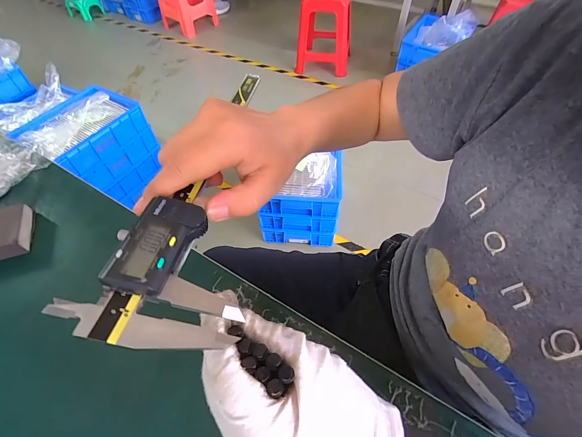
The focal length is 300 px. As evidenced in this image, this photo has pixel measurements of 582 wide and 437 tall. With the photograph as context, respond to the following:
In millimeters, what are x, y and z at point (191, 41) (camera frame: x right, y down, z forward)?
(-718, -1279, 2154)

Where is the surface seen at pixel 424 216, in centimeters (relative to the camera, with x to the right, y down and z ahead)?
(49.3, -0.7, 109.8)

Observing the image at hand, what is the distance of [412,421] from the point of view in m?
0.275

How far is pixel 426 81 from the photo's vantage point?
10.68 inches

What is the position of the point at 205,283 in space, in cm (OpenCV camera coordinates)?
(-10.3, 7.8, 35.7)

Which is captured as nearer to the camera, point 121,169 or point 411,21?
point 121,169

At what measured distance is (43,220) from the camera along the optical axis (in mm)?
418

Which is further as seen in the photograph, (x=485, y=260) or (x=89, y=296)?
(x=89, y=296)

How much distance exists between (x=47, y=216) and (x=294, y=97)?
180.5cm

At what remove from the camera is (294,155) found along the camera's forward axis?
233 millimetres

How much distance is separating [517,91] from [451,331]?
0.647ft

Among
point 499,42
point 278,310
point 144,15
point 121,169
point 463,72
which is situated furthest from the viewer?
point 144,15

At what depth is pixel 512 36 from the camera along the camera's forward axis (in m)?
0.202

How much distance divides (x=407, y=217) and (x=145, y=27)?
2295mm

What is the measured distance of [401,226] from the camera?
3.688ft

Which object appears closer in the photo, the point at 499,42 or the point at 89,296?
the point at 499,42

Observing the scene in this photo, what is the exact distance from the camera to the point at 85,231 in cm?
40.2

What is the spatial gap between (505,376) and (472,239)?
0.099m

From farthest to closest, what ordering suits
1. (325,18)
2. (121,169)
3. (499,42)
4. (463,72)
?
(325,18), (121,169), (463,72), (499,42)

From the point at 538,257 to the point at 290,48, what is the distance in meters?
2.364

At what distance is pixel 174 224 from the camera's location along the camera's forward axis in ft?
0.545

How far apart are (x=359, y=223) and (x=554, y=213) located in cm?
94.9

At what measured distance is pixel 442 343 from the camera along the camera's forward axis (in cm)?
31.6
